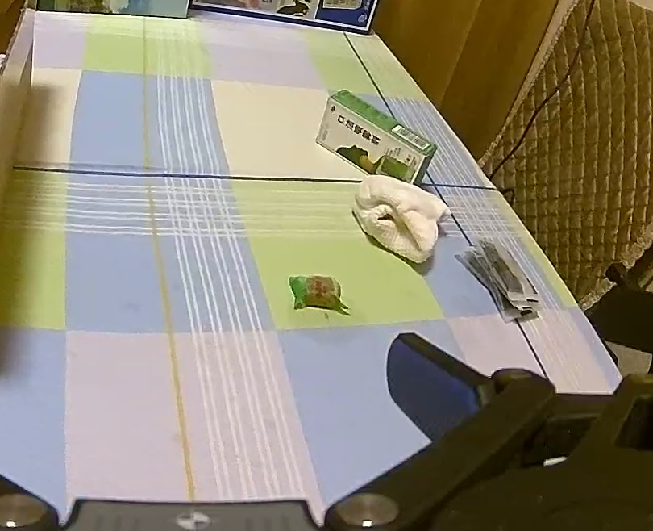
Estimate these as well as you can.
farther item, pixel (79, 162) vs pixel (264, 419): Pixel (79, 162).
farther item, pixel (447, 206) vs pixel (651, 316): Pixel (447, 206).
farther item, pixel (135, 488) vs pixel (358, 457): Pixel (358, 457).
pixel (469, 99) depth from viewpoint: 1.214 metres.
